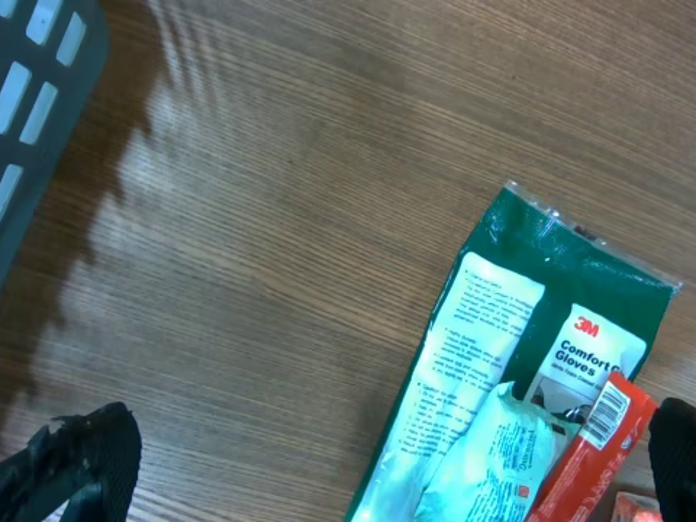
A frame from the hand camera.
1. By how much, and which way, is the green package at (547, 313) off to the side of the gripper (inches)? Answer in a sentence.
My estimate is 3.2 inches right.
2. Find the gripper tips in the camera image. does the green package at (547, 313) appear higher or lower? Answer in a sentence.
The green package at (547, 313) is higher in the camera image.
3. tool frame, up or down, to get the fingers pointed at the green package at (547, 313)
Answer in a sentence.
It's down.
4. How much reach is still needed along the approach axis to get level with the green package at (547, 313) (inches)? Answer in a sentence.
The green package at (547, 313) is 6.3 inches ahead.
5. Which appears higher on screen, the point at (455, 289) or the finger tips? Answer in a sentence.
The point at (455, 289) is higher in the image.
